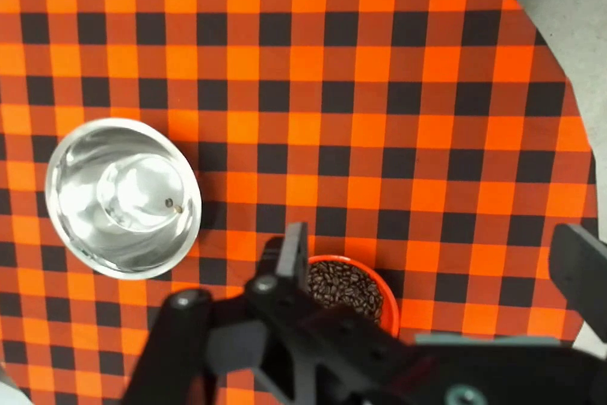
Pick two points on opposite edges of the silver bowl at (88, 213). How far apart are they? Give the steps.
Real size ≈ 20.1 cm
Edge pixels: (68, 134), (177, 263)
Apparent size = √((177 - 68)² + (263 - 134)²) = 169 px
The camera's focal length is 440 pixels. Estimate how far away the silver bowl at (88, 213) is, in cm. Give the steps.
Distance from the camera = focal length × real size / apparent size = 440 × 20.1 / 169 = 52.3 cm
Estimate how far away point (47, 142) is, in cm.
61.2
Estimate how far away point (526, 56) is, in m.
0.509
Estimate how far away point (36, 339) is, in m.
0.680
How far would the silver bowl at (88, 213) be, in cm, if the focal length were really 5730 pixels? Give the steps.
Distance from the camera = focal length × real size / apparent size = 5730 × 20.1 / 169 = 681.5 cm
